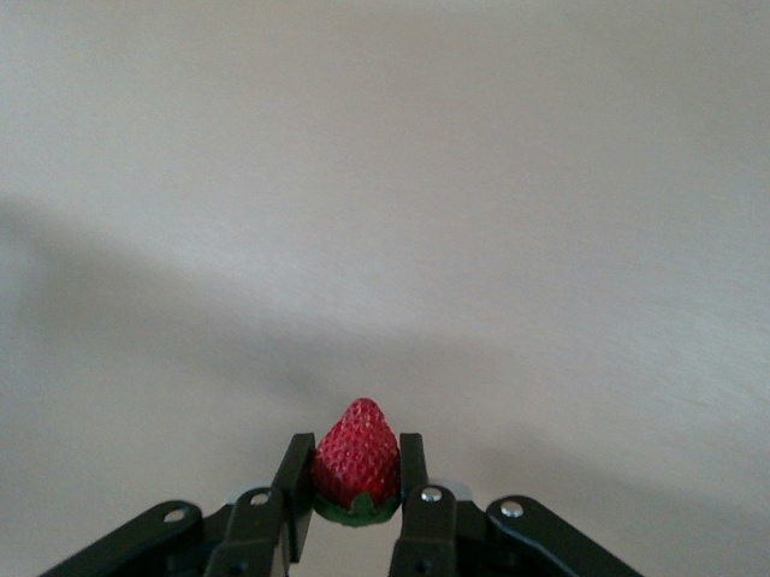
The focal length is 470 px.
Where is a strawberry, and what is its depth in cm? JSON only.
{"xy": [356, 465], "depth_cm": 13.5}
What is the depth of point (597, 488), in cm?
22.0
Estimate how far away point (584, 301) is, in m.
0.234
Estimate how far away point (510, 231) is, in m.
0.250
